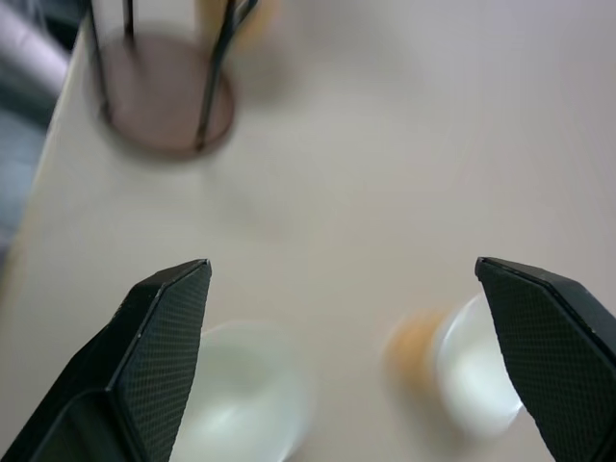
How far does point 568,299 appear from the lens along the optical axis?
0.070 meters

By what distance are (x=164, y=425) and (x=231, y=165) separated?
9.71 inches

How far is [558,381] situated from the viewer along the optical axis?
0.227ft

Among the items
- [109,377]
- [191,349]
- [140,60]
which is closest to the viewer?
[109,377]

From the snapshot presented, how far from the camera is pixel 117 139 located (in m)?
0.271

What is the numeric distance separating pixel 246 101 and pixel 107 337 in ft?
0.921

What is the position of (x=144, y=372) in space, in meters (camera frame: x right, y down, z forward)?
(-0.026, 0.023, 0.063)

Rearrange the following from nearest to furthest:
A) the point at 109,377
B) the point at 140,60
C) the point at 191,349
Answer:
the point at 109,377 → the point at 191,349 → the point at 140,60

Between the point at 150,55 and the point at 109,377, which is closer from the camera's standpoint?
the point at 109,377

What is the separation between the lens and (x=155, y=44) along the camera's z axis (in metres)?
0.293

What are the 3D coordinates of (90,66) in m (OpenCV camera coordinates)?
(-0.154, -0.119, 0.273)

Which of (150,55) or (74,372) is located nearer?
(74,372)

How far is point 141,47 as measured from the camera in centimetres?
28.8

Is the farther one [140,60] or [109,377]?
[140,60]

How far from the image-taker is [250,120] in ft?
1.025

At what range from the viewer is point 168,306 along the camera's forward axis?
0.243ft

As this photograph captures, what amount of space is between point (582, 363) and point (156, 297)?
7.5cm

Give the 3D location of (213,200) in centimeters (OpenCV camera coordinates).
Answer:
(-6.8, -2.3, 28.7)

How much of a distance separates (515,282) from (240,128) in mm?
261

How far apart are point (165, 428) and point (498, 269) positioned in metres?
0.082

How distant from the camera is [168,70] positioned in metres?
0.291

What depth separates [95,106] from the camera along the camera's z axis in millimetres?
270

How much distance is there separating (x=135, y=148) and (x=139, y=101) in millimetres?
36
